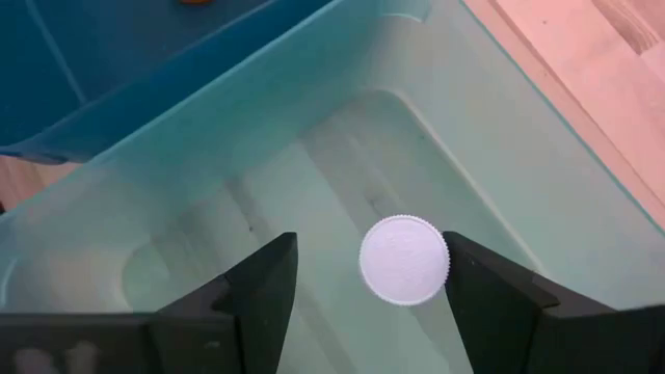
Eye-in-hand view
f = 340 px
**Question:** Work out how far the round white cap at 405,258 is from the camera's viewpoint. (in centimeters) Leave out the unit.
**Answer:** 9

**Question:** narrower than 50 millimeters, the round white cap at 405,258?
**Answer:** yes

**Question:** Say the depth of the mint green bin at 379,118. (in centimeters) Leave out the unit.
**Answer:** 17

